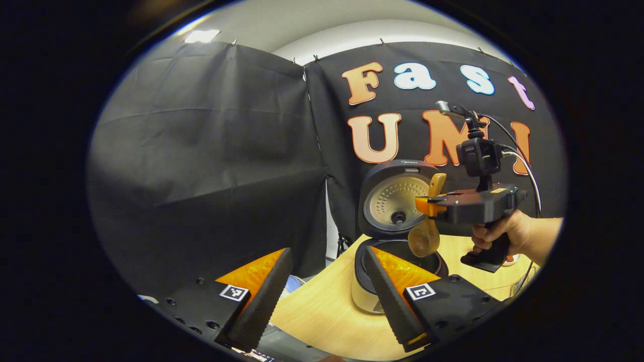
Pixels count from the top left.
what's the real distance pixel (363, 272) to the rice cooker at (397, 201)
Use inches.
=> It's about 9.1 inches.
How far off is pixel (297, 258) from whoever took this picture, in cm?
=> That's 98.6 centimeters.
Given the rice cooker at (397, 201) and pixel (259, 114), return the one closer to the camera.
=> That would be the rice cooker at (397, 201).
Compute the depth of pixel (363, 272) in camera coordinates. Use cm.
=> About 31.9 centimeters from the camera.
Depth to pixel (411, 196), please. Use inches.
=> Estimated at 15.0 inches.
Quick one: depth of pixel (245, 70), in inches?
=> It's 24.0 inches away.
